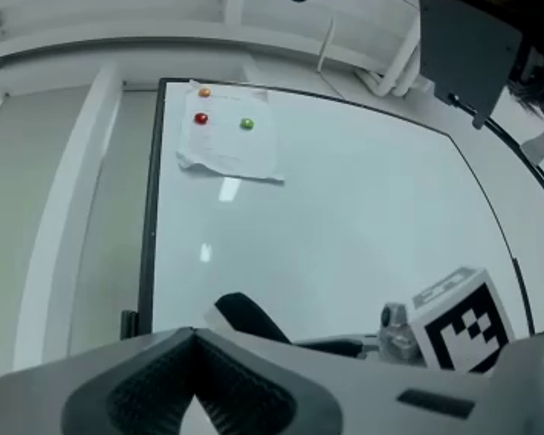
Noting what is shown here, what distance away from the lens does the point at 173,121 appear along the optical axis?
448 millimetres

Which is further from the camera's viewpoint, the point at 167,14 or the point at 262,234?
the point at 167,14

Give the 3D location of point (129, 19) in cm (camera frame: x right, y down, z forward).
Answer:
(-78.0, -129.0, 99.5)

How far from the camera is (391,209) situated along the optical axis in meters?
0.541

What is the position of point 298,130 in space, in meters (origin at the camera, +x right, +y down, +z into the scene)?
(0.071, -0.210, 0.565)

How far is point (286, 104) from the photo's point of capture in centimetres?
61.1

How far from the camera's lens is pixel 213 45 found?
137.5 centimetres

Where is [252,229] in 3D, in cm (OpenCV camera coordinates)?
(-3.1, 2.0, 38.6)

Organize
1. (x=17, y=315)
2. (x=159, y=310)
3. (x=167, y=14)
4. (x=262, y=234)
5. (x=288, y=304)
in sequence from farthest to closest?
(x=167, y=14), (x=17, y=315), (x=262, y=234), (x=288, y=304), (x=159, y=310)

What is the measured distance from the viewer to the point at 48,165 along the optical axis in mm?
751

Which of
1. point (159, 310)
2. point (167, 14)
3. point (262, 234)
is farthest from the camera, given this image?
point (167, 14)

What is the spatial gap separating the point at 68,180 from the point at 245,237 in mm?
711

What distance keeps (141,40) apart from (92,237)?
54.85 inches

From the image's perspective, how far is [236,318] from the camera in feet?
0.696

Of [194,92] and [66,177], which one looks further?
[66,177]

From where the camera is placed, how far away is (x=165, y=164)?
0.387m

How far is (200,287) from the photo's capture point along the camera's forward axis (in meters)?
0.310

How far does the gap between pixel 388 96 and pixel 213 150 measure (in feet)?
6.796

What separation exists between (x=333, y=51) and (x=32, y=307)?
2173 millimetres

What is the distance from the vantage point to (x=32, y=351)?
1.096 ft

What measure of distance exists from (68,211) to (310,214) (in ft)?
2.386

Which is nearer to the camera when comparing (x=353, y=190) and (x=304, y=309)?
(x=304, y=309)

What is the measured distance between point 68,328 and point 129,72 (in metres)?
1.496
